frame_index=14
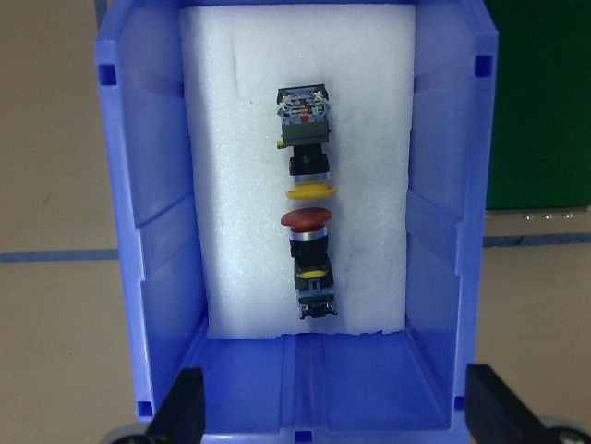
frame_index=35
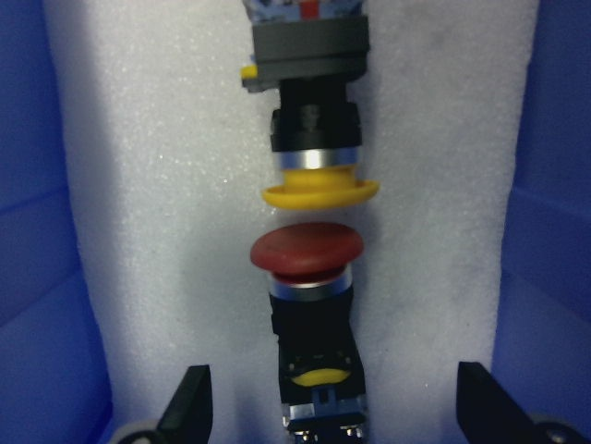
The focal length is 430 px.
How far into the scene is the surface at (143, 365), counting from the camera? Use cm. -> approx. 17.7 centimetres
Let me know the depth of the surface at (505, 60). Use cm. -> approx. 15.3 centimetres
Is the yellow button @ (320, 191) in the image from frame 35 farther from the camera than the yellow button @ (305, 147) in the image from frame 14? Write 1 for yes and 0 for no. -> 0
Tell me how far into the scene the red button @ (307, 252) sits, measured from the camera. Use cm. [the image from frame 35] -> approx. 13.7 centimetres
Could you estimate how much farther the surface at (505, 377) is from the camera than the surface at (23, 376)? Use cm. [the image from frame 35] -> approx. 3.8 centimetres
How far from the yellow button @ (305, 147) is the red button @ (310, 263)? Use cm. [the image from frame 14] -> approx. 8.4 centimetres
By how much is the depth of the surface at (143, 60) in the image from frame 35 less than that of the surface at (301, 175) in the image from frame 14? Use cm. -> 15.3 centimetres
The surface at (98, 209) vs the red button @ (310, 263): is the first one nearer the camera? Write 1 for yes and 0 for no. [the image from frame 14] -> 0
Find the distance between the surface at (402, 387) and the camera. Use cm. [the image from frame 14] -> approx. 29.8 centimetres
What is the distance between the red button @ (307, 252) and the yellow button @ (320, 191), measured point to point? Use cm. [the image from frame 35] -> approx. 2.0 centimetres
